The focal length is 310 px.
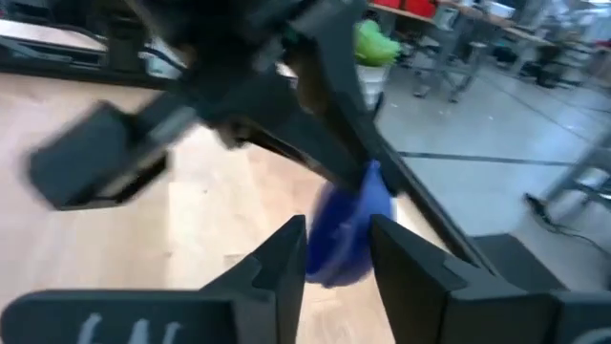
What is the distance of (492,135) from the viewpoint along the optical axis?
10.099ft

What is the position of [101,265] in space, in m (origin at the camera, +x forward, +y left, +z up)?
(0.236, 0.158, -0.070)

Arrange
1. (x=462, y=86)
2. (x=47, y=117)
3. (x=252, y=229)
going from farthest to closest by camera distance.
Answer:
1. (x=462, y=86)
2. (x=47, y=117)
3. (x=252, y=229)

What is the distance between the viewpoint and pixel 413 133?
2.63m

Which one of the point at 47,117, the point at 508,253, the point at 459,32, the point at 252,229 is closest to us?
the point at 252,229

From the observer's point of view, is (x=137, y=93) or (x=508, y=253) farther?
(x=508, y=253)

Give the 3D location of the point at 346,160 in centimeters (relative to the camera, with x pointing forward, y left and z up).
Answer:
(12.8, -1.6, 0.6)

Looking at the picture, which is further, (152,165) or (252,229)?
(252,229)

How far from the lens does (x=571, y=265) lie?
5.863ft

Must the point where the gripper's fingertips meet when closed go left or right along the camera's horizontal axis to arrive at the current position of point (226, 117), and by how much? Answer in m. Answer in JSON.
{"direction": "left", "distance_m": 0.039}

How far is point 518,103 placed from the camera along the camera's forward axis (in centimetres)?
419.2

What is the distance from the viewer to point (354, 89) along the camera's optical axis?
126mm

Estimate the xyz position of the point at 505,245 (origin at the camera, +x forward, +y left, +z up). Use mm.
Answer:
(1762, -1140, -406)

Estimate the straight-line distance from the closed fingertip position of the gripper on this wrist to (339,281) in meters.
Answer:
0.03

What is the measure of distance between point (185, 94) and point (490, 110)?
4292 mm

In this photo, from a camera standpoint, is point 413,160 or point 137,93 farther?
point 413,160

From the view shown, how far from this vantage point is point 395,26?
346.4 cm

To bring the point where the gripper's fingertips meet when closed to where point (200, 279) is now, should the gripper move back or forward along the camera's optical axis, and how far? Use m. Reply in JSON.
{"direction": "forward", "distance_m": 0.140}

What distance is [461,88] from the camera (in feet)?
12.00

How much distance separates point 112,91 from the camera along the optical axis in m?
0.42

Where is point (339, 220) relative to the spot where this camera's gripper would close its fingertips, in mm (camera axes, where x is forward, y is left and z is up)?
(16, -3, 0)

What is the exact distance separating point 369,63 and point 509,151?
307.6cm

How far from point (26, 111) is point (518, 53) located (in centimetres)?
573.4

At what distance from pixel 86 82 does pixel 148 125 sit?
1.350ft

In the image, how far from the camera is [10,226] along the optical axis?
9.44 inches

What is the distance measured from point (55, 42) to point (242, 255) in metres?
0.46

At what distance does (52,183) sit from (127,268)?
17.5cm
